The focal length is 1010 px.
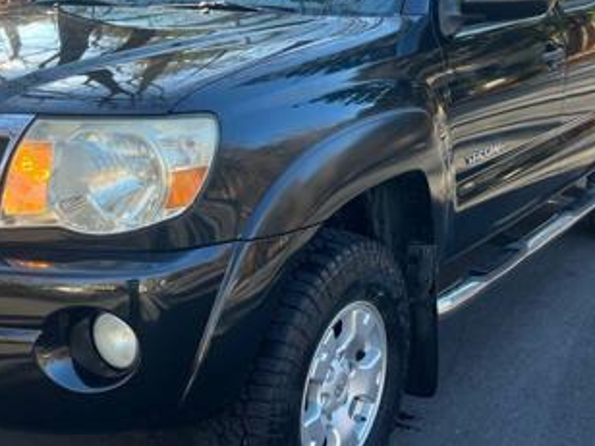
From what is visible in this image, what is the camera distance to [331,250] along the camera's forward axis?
2.88 metres

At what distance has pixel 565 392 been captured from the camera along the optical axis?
4113 mm

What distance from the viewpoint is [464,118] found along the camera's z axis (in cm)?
360

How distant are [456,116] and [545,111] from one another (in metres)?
0.94

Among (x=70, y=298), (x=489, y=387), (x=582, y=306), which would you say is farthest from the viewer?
(x=582, y=306)

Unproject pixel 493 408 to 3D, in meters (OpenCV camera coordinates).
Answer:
(0.73, 0.70, 3.96)

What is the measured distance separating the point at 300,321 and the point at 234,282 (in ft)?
0.92

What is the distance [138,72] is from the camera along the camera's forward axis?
267cm

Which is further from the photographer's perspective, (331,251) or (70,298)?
(331,251)

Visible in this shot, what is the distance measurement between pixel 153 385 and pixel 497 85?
1.97 meters

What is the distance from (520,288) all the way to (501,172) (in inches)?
56.5

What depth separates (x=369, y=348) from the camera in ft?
10.5

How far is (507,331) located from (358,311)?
184cm

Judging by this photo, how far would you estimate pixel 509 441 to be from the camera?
371 centimetres

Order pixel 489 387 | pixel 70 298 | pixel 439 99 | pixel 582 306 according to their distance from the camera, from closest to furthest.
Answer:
pixel 70 298, pixel 439 99, pixel 489 387, pixel 582 306

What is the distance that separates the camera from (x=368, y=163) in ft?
9.70

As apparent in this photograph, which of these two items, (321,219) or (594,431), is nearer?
(321,219)

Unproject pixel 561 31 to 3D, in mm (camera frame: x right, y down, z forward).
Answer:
(1111, -815, 4445)

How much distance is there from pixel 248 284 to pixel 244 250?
0.09m

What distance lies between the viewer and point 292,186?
2.67 meters

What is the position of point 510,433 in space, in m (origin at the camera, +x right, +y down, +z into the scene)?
(0.75, 0.75, 3.76)

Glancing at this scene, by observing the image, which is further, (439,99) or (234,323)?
(439,99)

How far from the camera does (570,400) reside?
4051 millimetres
